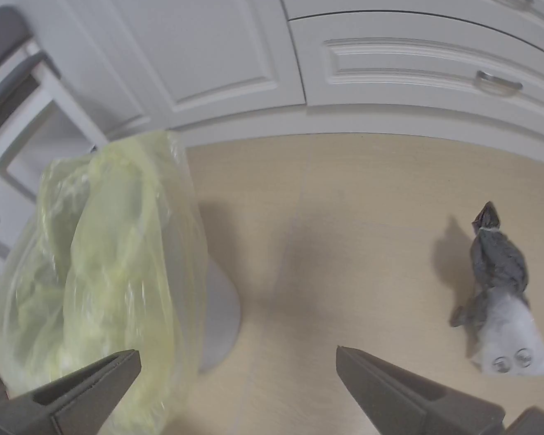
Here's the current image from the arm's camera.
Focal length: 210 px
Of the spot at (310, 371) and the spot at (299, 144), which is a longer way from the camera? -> The spot at (299, 144) lies farther out.
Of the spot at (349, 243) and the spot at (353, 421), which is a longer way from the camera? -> The spot at (349, 243) lies farther out.
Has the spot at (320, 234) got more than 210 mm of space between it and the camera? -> yes
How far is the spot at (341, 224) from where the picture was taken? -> The spot at (341, 224) sits about 356 mm away.
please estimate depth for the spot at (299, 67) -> The depth is 391 mm.
